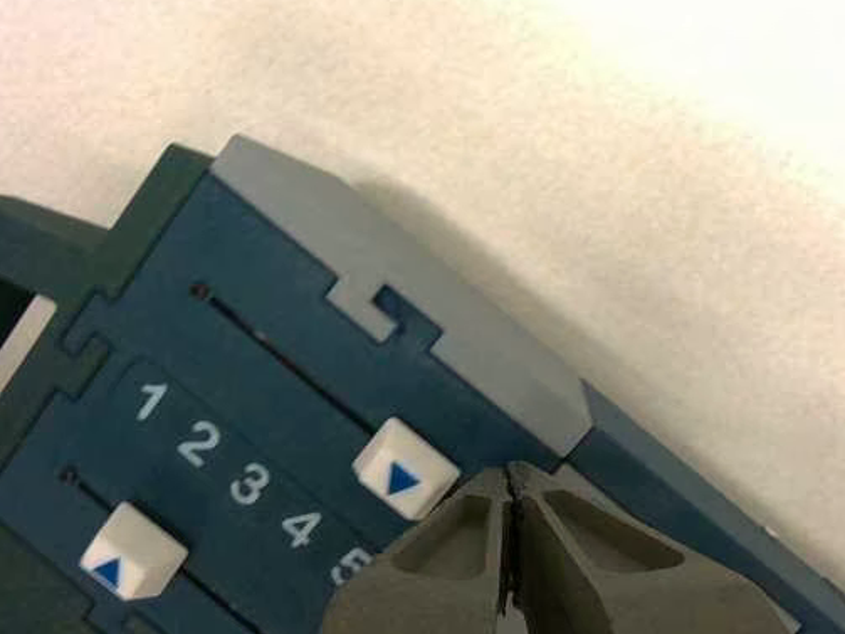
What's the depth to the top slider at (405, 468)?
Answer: About 14.3 cm.
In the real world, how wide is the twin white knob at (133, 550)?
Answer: About 1.9 cm.
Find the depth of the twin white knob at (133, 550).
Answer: About 15.3 cm.
